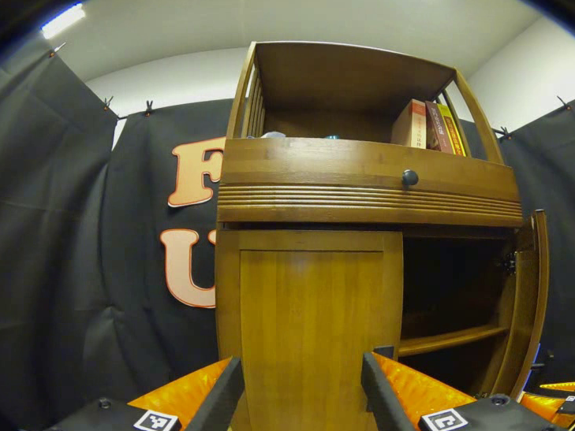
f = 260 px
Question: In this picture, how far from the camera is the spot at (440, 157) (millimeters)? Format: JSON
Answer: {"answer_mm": 381}

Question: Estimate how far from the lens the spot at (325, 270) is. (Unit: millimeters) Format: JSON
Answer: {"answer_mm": 349}

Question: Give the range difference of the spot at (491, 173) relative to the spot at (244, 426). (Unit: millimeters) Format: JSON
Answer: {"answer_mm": 76}

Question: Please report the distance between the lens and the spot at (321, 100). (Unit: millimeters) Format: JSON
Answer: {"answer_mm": 835}

